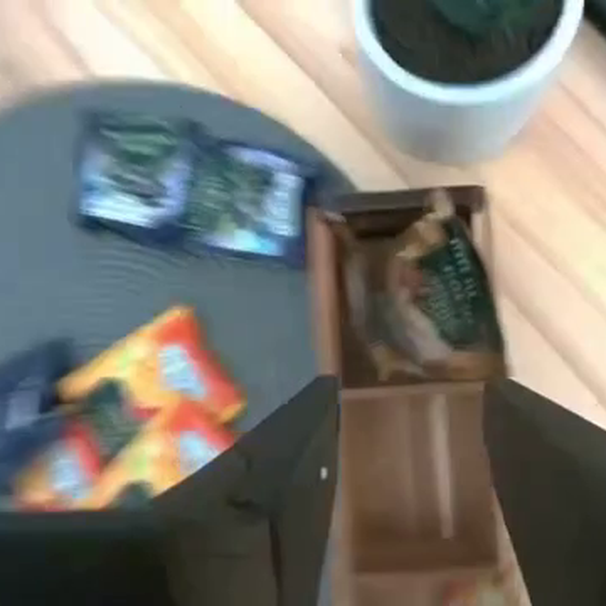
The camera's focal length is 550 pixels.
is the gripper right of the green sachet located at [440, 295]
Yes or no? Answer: No.
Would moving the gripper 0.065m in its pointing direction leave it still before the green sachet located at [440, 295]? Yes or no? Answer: Yes.
